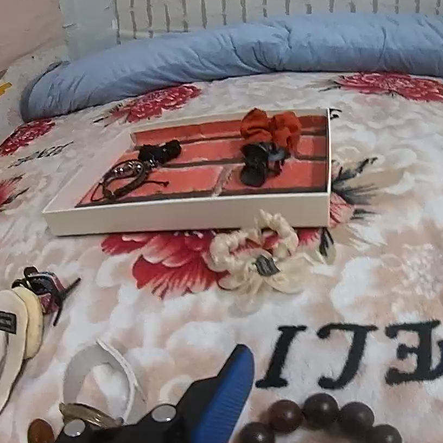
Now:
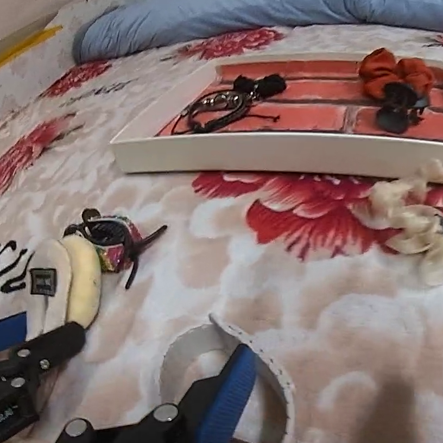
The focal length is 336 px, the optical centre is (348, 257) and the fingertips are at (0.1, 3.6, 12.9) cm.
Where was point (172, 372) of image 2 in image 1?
[74, 379]
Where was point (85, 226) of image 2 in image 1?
[26, 280]
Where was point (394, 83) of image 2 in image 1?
[249, 145]
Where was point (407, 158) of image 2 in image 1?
[248, 210]
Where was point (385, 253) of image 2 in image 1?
[220, 290]
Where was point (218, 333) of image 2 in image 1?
[103, 351]
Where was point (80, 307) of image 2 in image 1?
[31, 343]
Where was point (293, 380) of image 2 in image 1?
[139, 382]
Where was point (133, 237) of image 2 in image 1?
[58, 288]
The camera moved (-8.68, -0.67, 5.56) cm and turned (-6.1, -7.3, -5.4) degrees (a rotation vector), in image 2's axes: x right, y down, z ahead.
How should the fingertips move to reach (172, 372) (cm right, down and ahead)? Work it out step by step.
Same point in image 1: (74, 379)
Lens distortion: too large to triangulate
Depth by eye ≈ 13.0 cm
Right of the camera ≈ -7.9 cm
Down from the camera ≈ 5.2 cm
From the fingertips = (right, down, depth) - fingertips = (-7.9, 5.2, 13.0) - (0.1, 3.6, 12.9) = (-8.0, 1.6, 0.1) cm
Between the fingers? no
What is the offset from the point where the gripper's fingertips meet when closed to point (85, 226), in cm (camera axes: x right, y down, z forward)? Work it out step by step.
Same point in image 1: (26, 280)
Lens distortion: too large to triangulate
Depth by eye ≈ 18.9 cm
Right of the camera ≈ -19.3 cm
Down from the camera ≈ -2.3 cm
From the fingertips = (right, down, depth) - fingertips = (-19.3, -2.3, 18.9) - (0.1, 3.6, 12.9) = (-19.4, -5.9, 6.0) cm
Between the fingers? no
